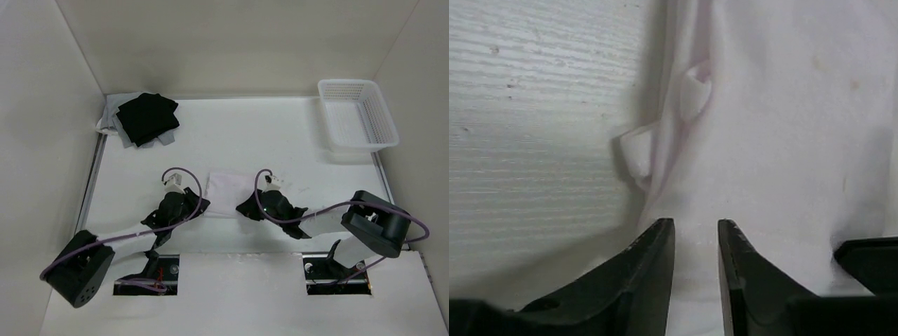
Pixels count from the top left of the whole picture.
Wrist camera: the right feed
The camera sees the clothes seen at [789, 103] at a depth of 18.8 centimeters.
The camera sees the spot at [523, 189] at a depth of 13.2 centimeters.
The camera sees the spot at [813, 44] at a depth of 19.4 centimeters.
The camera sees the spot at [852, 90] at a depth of 22.0 centimeters.
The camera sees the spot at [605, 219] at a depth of 15.0 centimeters.
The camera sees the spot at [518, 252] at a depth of 13.1 centimeters.
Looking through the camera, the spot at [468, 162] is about 12.2 centimeters away.
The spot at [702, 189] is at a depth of 16.0 centimeters.
